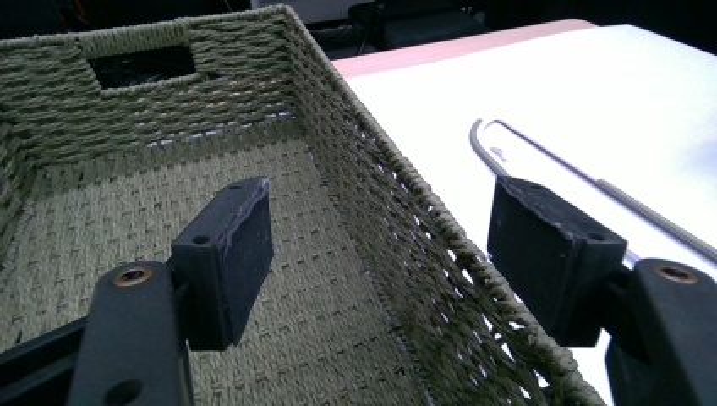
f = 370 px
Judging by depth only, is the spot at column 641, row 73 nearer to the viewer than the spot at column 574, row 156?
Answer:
No
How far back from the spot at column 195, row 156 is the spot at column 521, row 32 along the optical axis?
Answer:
About 26.7 cm.
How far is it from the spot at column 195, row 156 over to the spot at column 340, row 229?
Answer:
The distance is about 17.0 cm.
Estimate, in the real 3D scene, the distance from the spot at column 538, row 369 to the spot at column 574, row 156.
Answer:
roughly 32.0 cm
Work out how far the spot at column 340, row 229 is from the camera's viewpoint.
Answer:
About 29.4 cm.
